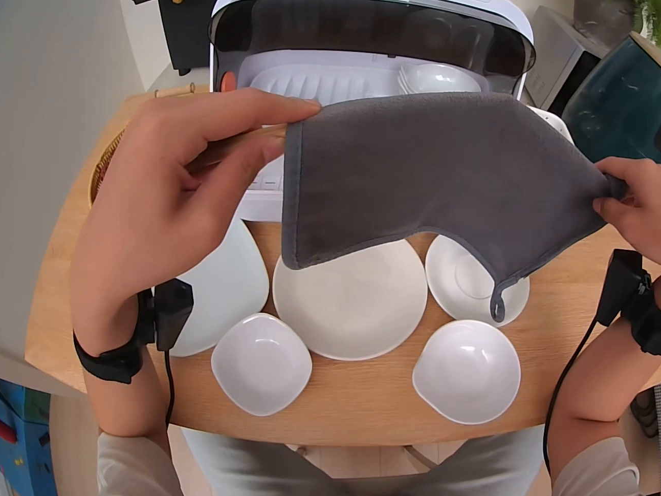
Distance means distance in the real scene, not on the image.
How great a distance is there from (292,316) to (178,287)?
0.505ft

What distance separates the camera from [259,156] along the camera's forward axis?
15.1 centimetres

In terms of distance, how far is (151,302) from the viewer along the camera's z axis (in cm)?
20.6

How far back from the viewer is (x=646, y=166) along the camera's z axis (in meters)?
0.130

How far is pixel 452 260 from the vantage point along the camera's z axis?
0.375 metres

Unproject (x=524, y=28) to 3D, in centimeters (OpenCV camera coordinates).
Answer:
(19.0, -24.0, 22.7)

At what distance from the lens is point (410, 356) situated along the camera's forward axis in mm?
327

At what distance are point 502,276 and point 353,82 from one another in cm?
38.2

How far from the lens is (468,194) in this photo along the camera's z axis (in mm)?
238

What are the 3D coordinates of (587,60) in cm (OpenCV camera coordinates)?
(56.1, -45.2, 44.6)

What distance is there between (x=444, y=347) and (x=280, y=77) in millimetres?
478

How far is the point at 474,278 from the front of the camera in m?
0.371

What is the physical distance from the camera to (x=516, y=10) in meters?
0.220

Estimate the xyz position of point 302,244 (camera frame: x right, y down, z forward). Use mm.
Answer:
(-17, -2, 197)

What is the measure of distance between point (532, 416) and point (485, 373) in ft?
0.333

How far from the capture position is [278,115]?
0.459ft

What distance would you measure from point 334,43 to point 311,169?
0.450m
